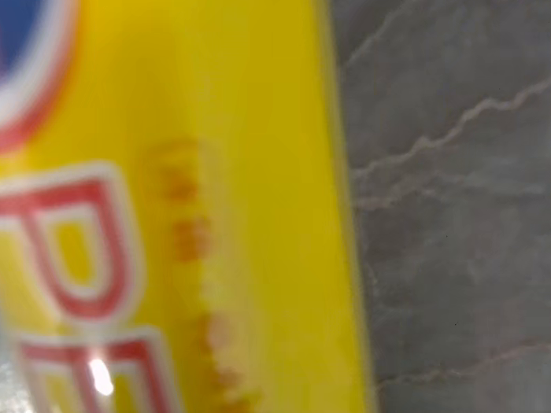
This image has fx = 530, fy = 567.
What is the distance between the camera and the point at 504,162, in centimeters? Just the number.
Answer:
7.8
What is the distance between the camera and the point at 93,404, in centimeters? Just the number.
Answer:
5.5
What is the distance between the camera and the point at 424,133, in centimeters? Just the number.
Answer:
7.8
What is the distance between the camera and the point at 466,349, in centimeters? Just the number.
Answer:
8.3
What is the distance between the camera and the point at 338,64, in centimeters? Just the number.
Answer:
7.7
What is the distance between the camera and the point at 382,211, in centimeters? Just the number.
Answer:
8.1
